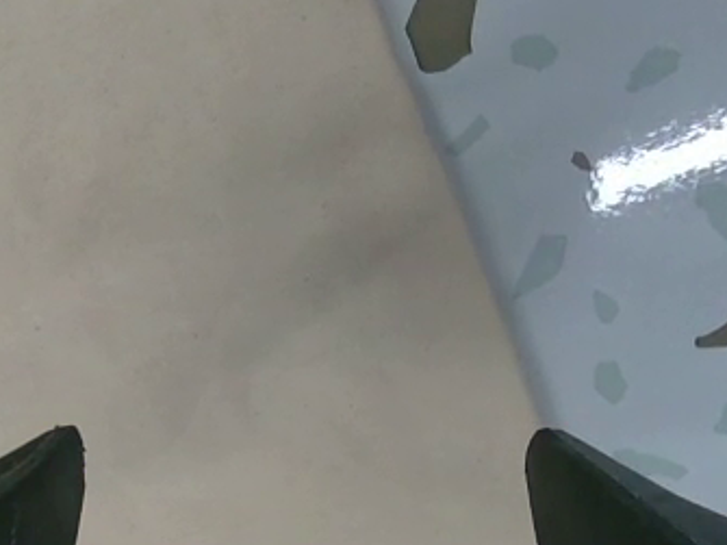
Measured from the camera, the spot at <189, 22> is 0.19 m away.
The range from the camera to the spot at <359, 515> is 0.23 m.
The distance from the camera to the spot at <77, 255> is 0.21 m.
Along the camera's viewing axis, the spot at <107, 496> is 0.24 m out.
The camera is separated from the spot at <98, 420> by 0.23 m.
